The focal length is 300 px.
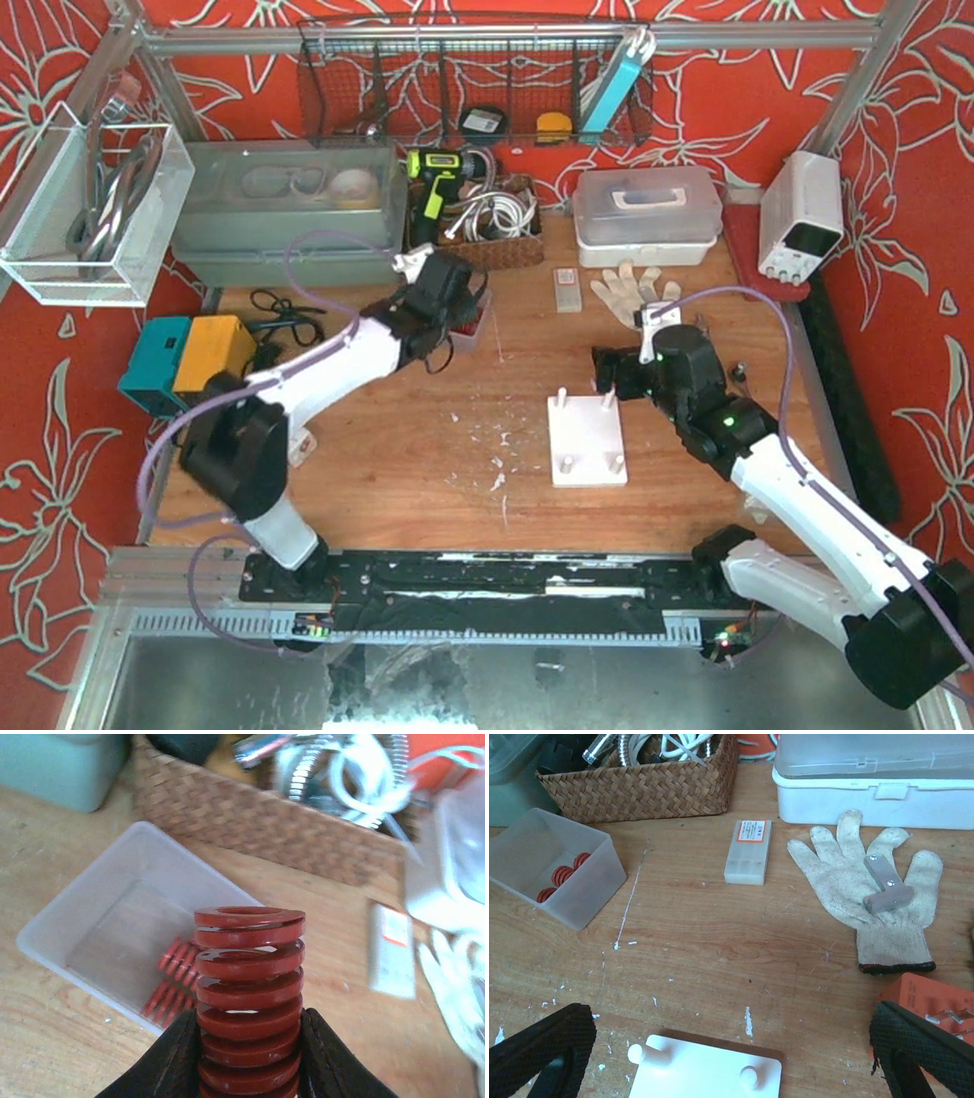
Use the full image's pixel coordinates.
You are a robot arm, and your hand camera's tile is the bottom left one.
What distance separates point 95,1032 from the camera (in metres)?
0.210

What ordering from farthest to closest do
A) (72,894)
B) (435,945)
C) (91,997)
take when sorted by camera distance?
(435,945) → (91,997) → (72,894)

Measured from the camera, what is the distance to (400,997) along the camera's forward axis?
0.326 metres

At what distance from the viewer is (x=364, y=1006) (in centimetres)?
30.5

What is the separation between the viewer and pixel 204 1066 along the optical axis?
0.243 ft

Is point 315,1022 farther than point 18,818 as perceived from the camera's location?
No

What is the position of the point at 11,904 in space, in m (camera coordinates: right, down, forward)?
(-0.176, -0.012, 0.217)

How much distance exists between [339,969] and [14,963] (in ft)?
0.924

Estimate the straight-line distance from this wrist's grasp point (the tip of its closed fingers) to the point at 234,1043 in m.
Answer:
0.029

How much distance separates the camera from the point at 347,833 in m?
0.261

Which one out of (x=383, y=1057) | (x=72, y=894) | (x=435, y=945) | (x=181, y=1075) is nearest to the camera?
(x=181, y=1075)

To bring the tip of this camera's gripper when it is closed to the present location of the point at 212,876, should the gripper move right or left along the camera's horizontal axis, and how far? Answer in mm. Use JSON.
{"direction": "left", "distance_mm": 27}

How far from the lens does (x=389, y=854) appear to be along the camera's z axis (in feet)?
0.924

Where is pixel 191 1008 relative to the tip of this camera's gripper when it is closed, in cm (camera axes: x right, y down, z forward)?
(-4.2, 3.2, 12.1)

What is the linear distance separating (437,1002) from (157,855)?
0.348 m

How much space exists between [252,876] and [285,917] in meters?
0.244

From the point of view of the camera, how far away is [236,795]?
0.762ft

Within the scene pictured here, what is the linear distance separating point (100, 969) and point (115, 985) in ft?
0.057

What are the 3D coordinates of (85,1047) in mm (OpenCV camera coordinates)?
(-114, 90, 206)

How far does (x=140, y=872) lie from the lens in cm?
24.7

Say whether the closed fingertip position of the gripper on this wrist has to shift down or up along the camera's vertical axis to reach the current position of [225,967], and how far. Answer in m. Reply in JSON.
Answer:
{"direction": "up", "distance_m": 0.023}

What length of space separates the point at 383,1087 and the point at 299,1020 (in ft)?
0.105

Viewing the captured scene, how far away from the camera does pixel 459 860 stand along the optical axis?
316 millimetres

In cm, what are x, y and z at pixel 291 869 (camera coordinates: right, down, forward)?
(4.9, -5.5, 33.0)

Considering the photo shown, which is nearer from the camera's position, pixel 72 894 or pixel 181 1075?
pixel 181 1075

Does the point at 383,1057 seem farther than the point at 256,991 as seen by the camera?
Yes

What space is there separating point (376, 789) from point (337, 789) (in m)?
0.040
